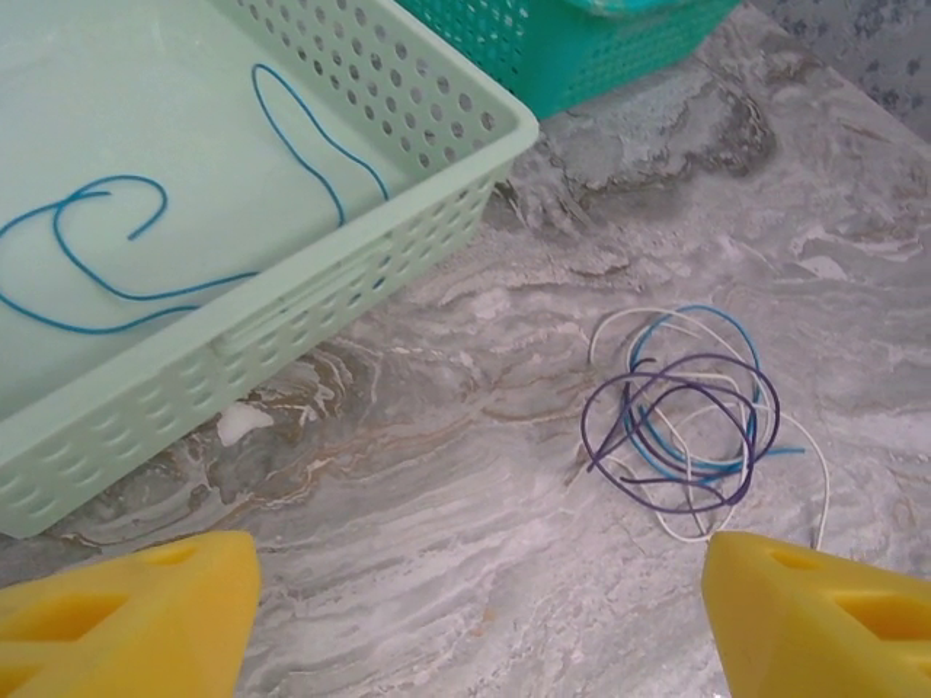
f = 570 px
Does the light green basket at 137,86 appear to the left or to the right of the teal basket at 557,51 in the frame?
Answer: left
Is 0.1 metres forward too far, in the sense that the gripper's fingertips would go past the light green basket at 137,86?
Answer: no
